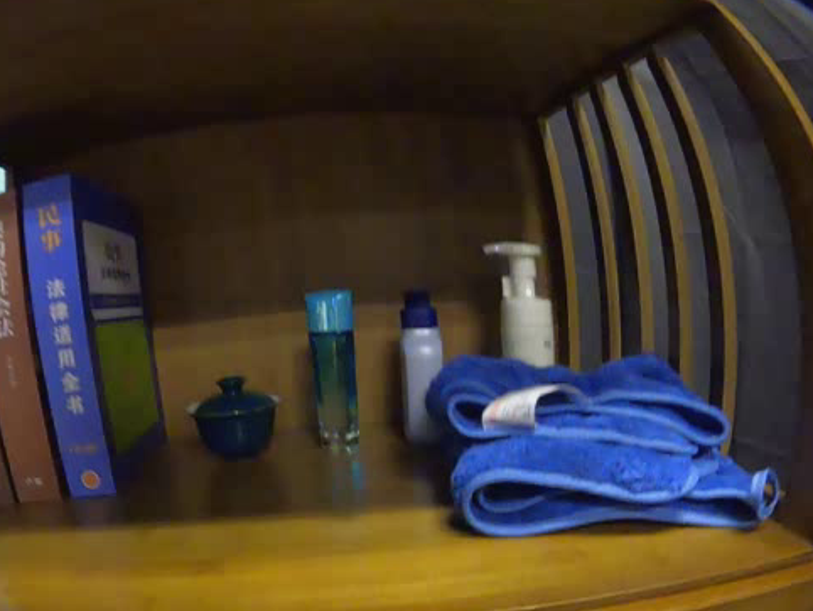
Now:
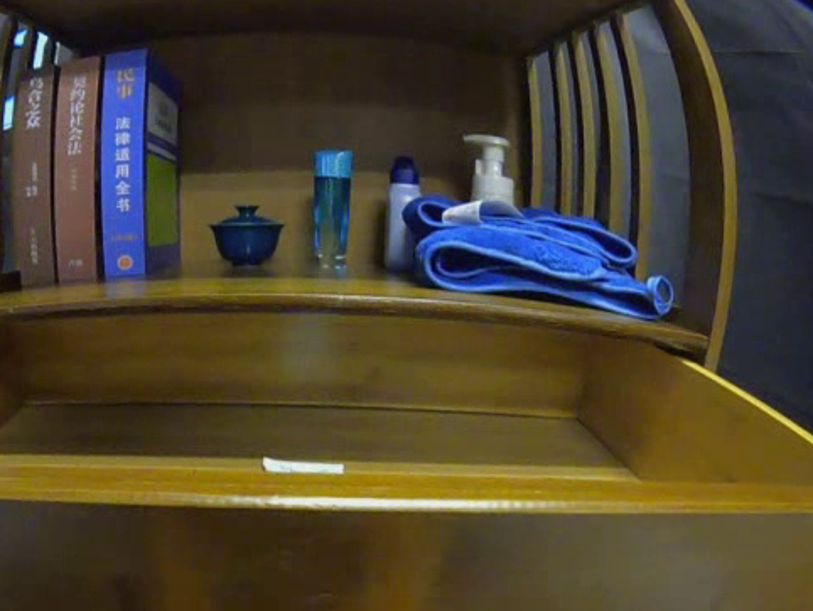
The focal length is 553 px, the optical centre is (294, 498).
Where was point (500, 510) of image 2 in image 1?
moved
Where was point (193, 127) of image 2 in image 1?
[157, 264]
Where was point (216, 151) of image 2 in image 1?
[189, 294]
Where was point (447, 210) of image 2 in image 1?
[488, 408]
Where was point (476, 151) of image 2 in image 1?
[501, 264]
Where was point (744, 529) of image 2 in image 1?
moved
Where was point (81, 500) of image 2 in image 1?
moved
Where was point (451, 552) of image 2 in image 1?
moved
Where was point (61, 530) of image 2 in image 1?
moved
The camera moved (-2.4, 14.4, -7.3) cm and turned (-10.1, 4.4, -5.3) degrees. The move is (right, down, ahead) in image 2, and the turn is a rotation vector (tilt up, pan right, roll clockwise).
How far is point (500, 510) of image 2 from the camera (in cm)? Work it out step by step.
Same point in image 1: it moved, so can't triangulate
Depth: about 11.1 cm
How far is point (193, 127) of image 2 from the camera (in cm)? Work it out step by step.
Same point in image 1: (157, 264)
Lens distortion: too large to triangulate
Depth: about 51.2 cm
